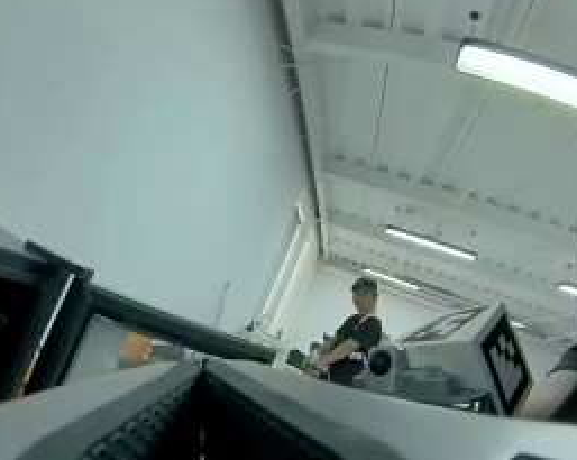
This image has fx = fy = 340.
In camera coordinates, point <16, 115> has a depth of 61.3 cm.
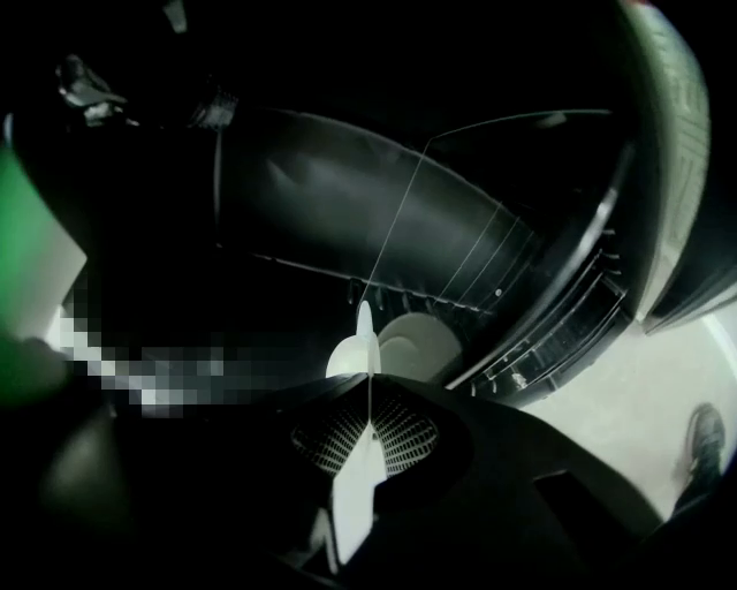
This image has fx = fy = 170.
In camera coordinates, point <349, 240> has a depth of 33.5 cm.
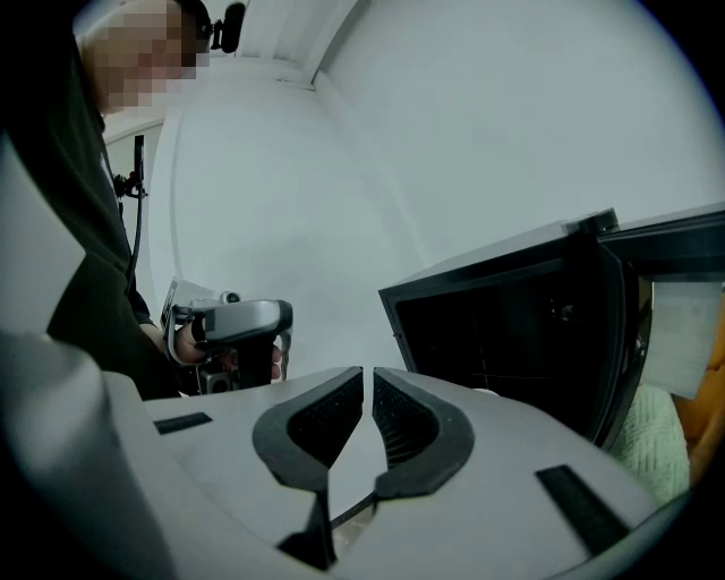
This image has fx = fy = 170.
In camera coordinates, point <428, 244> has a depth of 74.4 cm.
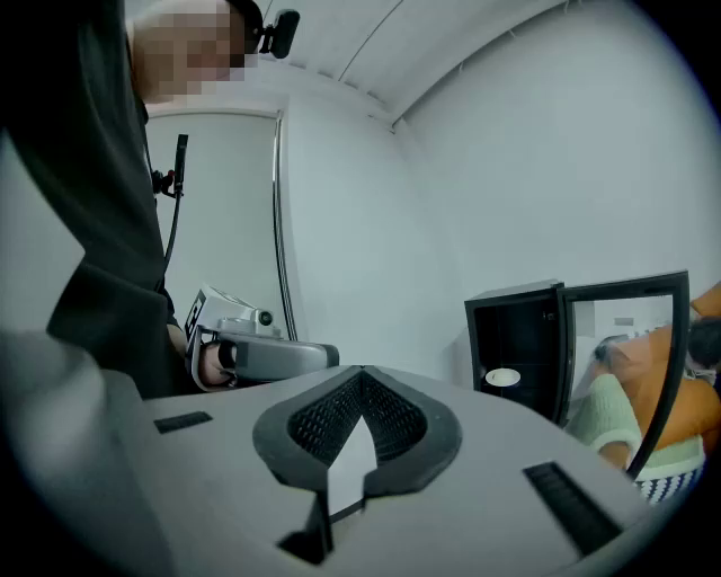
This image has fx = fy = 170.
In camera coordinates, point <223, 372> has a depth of 12.4 cm.
